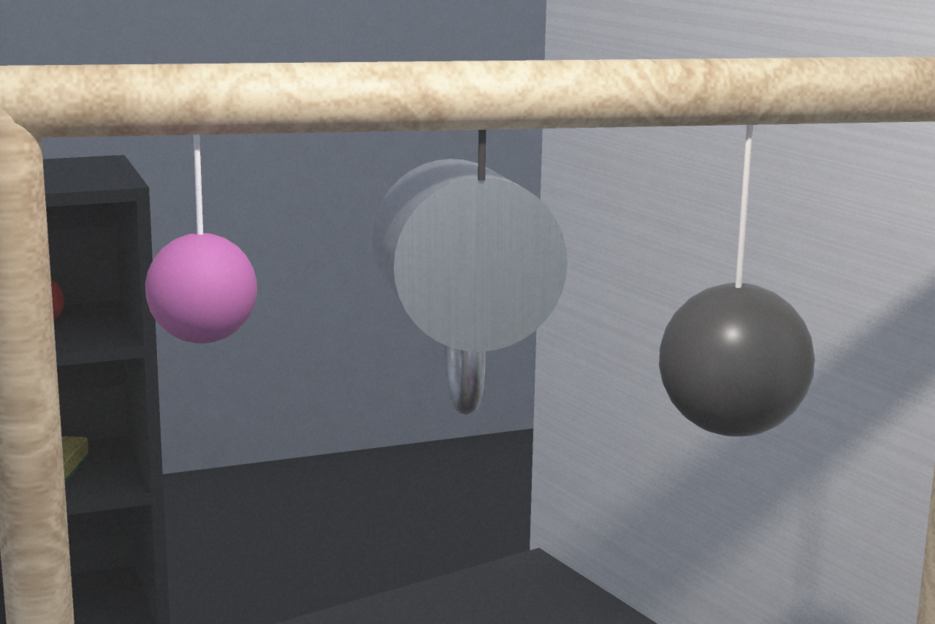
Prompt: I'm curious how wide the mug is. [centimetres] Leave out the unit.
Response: 7.0

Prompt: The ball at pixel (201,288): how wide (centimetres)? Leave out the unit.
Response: 4.2

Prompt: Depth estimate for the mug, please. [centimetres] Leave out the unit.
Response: 60.5

